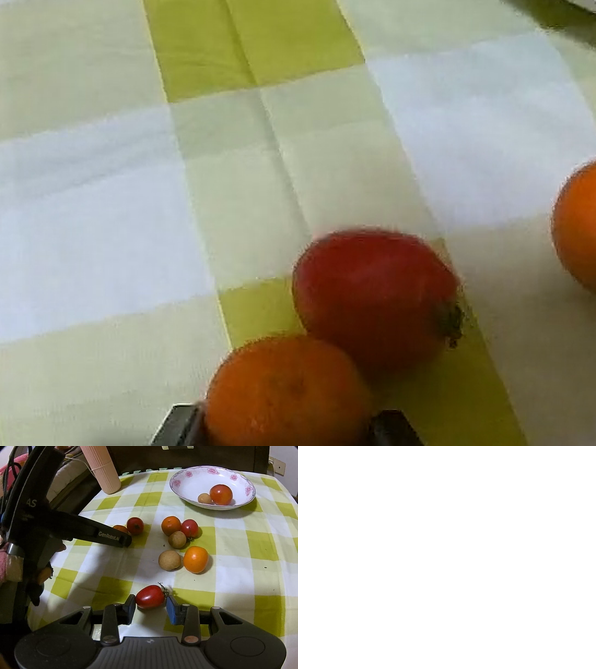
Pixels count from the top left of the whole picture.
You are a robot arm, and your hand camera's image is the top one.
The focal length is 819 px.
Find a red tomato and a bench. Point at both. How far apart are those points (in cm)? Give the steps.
Red tomato: pixel (373, 301), depth ~ 15.7 cm
Bench: pixel (34, 121), depth ~ 20.7 cm
Gap in the image plane ~ 9.4 cm
Depth gap = 20.7 - 15.7 = 5.0 cm
Total distance = sqrt(gap in the image plane**2 + depth gap**2) = sqrt(9.4**2 + 5.0**2) = 10.6 cm
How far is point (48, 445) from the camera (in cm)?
16.5
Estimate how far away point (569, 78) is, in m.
0.216
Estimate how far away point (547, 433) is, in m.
0.168
